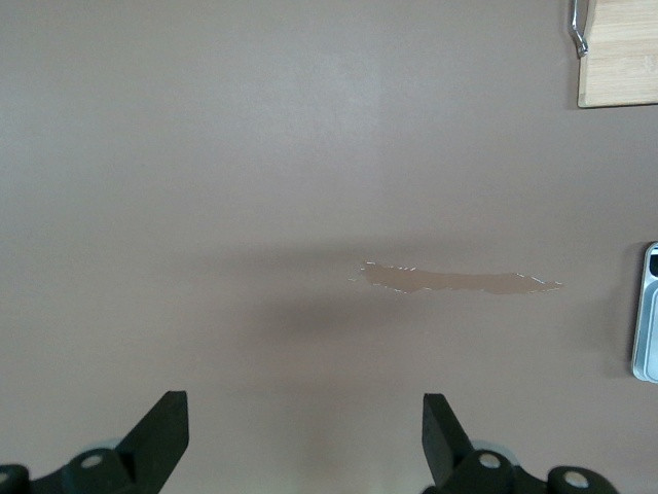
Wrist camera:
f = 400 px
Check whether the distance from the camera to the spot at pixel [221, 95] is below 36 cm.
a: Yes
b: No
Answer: b
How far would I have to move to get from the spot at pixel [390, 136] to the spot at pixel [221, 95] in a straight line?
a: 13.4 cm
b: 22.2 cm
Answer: b
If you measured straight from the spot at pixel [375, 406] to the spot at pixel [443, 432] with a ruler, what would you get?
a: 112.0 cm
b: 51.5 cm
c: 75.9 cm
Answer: b
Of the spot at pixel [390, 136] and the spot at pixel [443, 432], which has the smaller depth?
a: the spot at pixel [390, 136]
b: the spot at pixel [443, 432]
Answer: b
